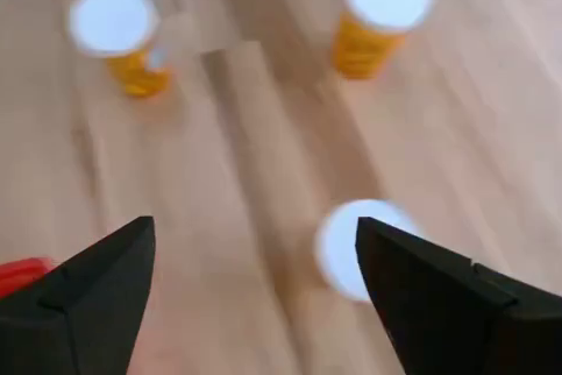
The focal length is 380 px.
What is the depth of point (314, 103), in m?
0.26
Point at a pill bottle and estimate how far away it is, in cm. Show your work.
Location: (114, 15)
Edges: (80, 49), (156, 34)
Span in pixels = sqrt((156 - 80)**2 + (49 - 34)**2) = 77 px
Real span ~ 4.4 cm
Distance from the camera = focal length * real span / span in pixels = 380 * 4.4 / 77 = 21.7 cm
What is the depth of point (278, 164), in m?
0.25
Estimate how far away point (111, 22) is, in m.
0.21
